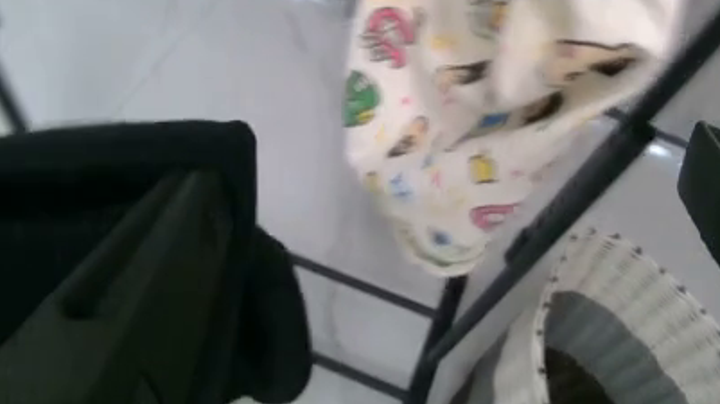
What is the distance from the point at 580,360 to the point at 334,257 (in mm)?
494

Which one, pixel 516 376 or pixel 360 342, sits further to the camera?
pixel 360 342

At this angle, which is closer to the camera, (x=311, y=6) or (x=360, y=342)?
(x=360, y=342)

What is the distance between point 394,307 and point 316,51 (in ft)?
2.157

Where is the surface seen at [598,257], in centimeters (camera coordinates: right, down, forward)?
(34.7, 8.1, 81.9)

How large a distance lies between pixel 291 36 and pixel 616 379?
1034mm

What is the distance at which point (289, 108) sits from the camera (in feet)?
4.342

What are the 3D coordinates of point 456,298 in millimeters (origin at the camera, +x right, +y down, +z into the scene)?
(193, 189, 1145)

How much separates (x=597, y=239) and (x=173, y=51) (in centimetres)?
101.6

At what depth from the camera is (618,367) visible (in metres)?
0.914

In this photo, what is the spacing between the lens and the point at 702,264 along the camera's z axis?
131.9 cm

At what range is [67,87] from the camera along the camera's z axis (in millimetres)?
1250

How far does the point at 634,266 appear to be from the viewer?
0.792 m

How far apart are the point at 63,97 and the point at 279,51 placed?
0.464 metres

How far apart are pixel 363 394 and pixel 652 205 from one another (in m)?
0.851

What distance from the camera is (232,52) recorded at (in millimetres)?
1369

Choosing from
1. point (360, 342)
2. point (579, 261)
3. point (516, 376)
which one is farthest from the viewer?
point (360, 342)

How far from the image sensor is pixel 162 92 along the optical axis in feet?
4.235

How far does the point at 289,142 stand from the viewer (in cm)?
128.3

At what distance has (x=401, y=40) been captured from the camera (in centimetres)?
48.7

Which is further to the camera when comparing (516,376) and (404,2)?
(516,376)

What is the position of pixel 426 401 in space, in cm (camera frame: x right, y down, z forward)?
(12.0, 35.1, 104.8)

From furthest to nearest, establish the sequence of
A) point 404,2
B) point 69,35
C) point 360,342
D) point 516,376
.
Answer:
point 69,35, point 360,342, point 516,376, point 404,2
